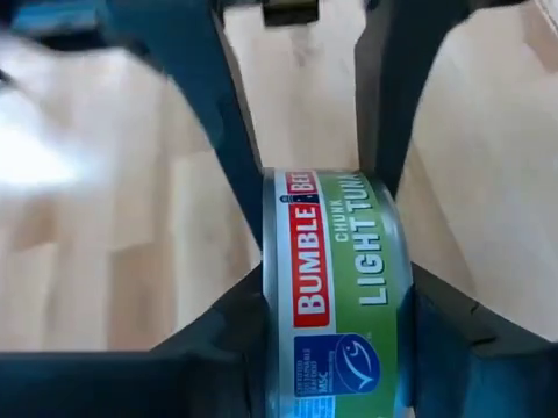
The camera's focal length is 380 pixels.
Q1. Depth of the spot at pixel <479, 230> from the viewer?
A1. 6.1 in

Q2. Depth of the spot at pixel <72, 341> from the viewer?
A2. 8.0 in

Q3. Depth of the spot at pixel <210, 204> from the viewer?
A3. 8.1 in

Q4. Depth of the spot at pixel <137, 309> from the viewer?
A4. 7.8 in

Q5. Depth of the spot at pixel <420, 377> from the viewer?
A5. 3.1 in

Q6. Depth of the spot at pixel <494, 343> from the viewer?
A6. 2.3 in

